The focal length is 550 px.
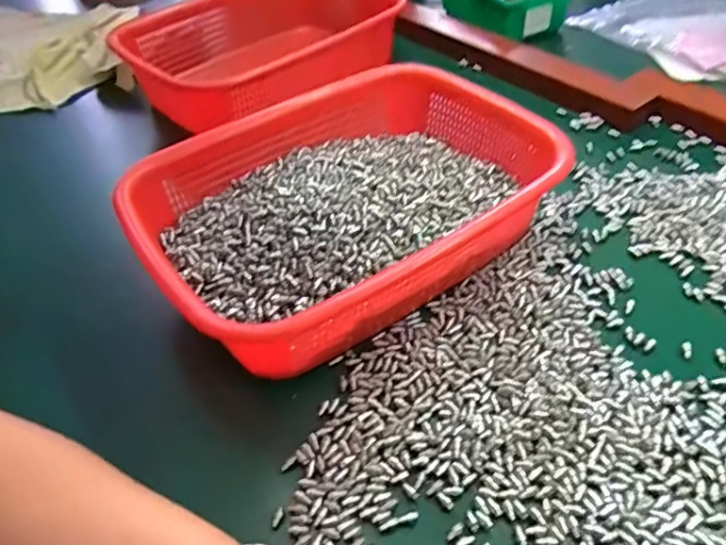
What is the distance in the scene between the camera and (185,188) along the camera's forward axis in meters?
0.42

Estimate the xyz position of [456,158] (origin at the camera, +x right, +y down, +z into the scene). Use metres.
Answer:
(0.078, -0.094, 0.460)

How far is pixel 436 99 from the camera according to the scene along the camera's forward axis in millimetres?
482

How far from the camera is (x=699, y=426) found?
0.31m

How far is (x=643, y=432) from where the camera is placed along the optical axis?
0.30 metres

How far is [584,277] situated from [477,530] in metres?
0.20

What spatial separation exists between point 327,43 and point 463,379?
1.196ft

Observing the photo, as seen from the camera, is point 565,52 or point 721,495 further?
point 565,52

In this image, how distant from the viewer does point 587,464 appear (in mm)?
295

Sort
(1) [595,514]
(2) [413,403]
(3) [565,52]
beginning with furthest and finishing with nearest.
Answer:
(3) [565,52], (2) [413,403], (1) [595,514]

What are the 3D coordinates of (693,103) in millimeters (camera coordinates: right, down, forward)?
(315, -161, 528)

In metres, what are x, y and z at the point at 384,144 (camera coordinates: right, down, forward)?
(0.018, -0.108, 0.470)

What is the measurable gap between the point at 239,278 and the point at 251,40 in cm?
43.9

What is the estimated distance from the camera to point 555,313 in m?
0.37

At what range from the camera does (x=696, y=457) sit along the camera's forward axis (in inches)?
11.57

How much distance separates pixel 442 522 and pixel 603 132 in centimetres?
39.9

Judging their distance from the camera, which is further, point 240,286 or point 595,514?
point 240,286

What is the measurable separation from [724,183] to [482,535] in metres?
0.34

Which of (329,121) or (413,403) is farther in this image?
(329,121)

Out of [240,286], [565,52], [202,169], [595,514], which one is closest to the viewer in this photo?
[595,514]

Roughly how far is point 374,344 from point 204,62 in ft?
1.55

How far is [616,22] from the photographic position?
67.2 cm

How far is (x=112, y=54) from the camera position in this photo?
59.1 centimetres
